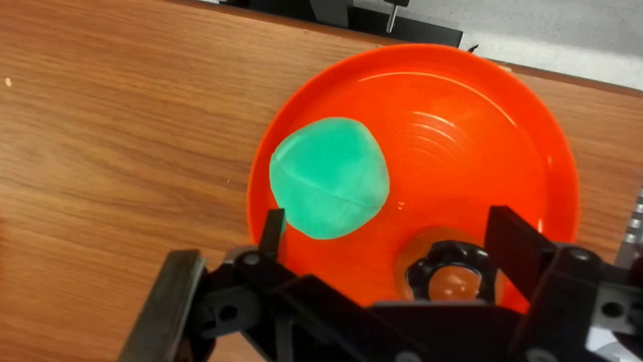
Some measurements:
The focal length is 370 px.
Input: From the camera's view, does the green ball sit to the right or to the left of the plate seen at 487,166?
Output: left
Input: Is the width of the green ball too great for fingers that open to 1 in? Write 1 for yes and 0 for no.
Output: 1
